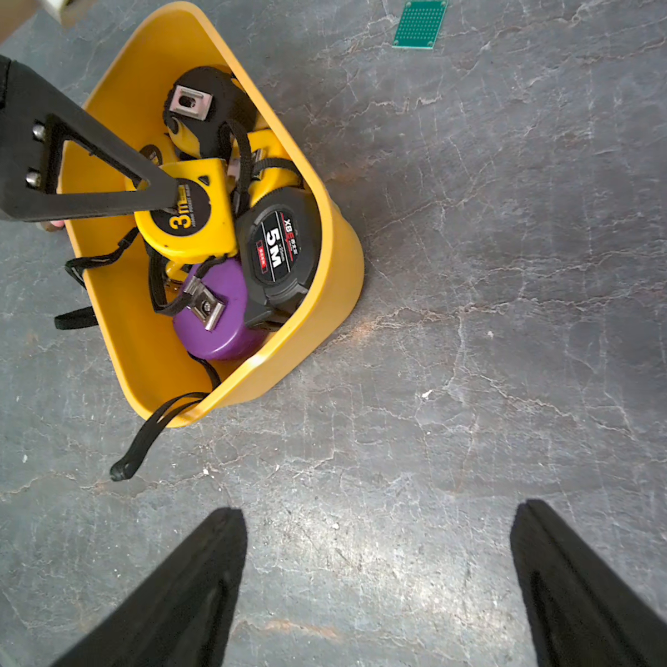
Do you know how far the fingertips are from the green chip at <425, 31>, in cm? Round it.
27 cm in a straight line.
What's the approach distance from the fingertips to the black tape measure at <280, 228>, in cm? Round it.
The black tape measure at <280, 228> is 16 cm ahead.
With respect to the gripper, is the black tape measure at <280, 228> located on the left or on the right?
Left, I think.
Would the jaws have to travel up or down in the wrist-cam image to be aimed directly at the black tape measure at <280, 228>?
The gripper should go up.
